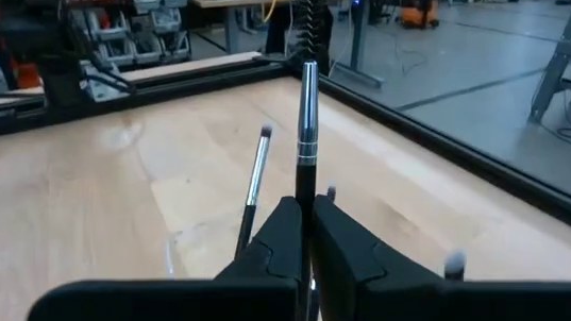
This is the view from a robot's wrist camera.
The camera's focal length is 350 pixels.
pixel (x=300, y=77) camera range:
61 centimetres
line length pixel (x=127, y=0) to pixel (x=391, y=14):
366 centimetres
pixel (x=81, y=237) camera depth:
28 centimetres
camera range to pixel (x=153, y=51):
192 centimetres
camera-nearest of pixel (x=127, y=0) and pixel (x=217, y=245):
pixel (x=217, y=245)
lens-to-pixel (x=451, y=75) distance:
312 centimetres
